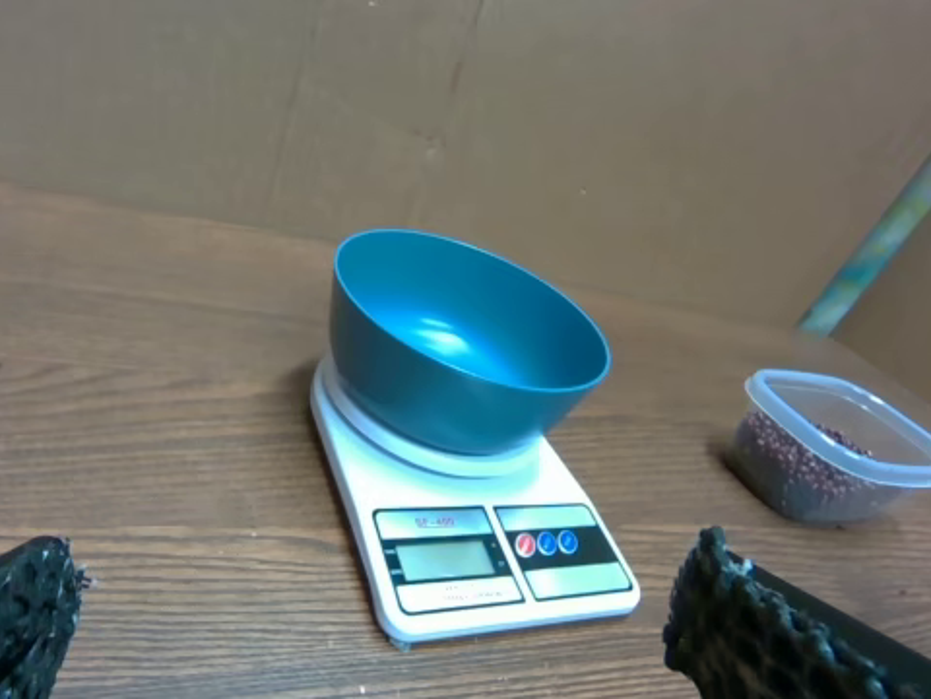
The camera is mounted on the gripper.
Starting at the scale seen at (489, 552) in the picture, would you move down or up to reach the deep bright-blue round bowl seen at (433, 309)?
up

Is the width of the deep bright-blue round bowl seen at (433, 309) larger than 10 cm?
yes

